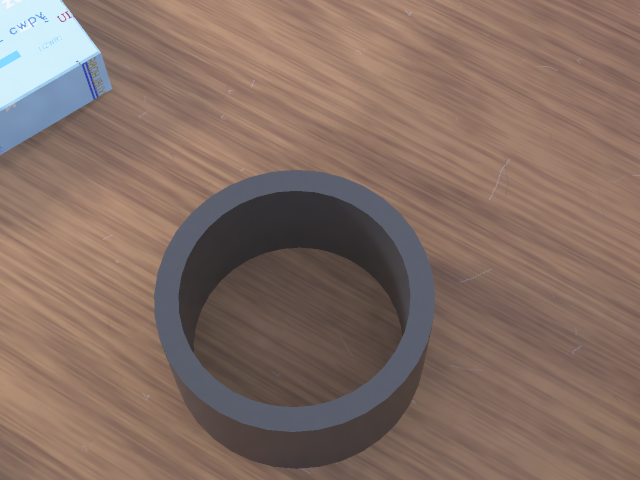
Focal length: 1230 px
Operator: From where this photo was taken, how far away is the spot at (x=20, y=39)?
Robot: about 46.9 centimetres
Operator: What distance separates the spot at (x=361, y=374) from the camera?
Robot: about 44.2 centimetres
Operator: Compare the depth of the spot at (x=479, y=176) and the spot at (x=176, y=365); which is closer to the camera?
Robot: the spot at (x=176, y=365)
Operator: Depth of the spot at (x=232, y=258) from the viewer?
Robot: about 45.1 centimetres
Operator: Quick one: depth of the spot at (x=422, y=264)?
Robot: about 40.8 centimetres
